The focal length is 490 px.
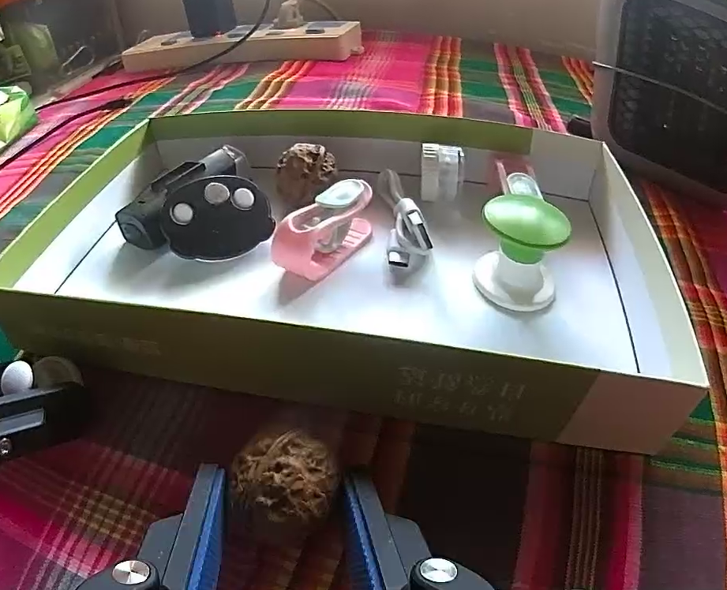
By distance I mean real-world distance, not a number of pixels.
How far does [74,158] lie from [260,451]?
293 mm

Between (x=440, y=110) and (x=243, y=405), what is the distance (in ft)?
0.841

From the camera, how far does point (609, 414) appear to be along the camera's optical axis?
0.120 metres

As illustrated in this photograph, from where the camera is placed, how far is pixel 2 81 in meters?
0.465

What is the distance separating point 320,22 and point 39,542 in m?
0.501

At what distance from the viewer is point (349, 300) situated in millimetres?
179

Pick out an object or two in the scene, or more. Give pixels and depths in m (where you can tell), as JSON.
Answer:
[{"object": "shallow green-and-white box", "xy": [645, 405], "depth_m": 0.115}, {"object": "grey fan heater", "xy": [692, 89]}, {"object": "black charger", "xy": [207, 5], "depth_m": 0.422}]

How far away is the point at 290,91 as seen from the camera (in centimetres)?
35.1

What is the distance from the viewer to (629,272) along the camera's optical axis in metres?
0.175

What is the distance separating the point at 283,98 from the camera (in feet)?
1.113

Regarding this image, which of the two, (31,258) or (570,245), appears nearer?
(31,258)

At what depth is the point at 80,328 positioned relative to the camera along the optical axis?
0.138 metres

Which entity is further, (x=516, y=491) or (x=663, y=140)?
(x=663, y=140)

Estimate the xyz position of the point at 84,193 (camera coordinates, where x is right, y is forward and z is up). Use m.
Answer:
(-0.126, 0.196, 0.051)

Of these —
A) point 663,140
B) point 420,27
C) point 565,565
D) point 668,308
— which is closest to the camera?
point 565,565

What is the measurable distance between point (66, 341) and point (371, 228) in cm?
13.2

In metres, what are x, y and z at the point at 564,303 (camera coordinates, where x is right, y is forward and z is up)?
(0.079, 0.179, -0.001)

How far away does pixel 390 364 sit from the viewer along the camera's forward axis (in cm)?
12.3
